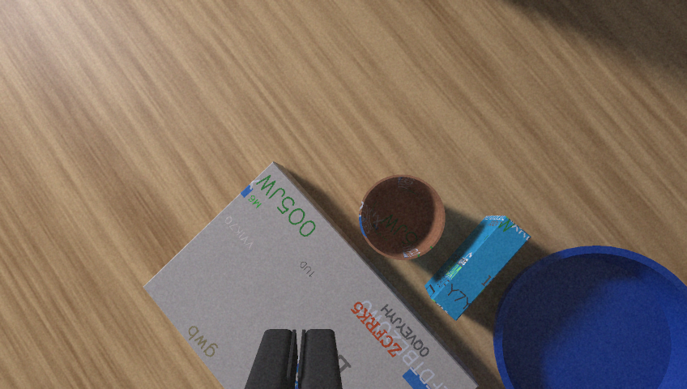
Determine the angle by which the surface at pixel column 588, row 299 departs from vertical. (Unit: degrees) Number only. 90
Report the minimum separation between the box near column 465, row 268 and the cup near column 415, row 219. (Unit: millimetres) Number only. 18
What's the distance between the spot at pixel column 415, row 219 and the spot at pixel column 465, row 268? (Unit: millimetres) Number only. 55
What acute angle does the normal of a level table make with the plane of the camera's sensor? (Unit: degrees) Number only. 82
